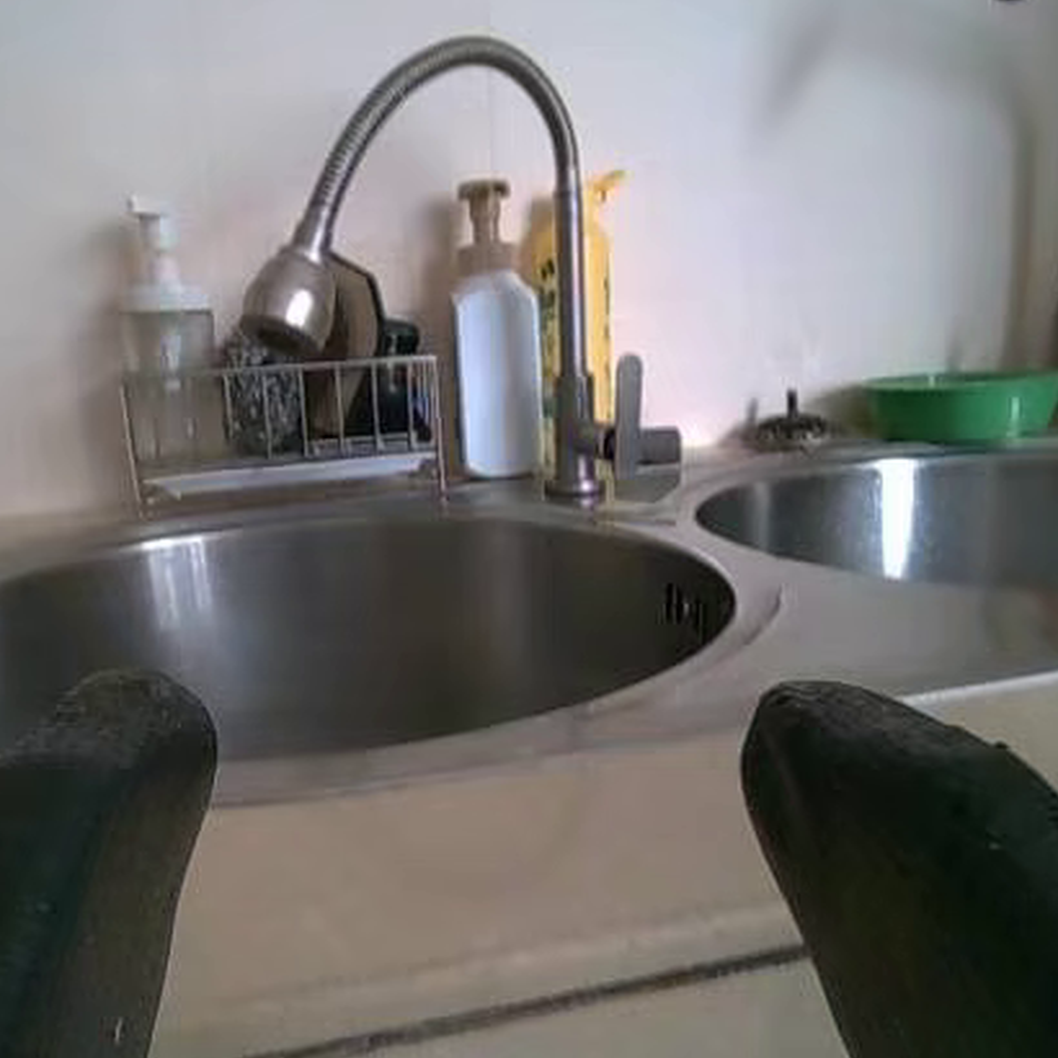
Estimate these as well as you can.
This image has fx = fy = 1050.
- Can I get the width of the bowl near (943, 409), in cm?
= 4.5
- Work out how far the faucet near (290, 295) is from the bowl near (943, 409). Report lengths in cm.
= 48.4
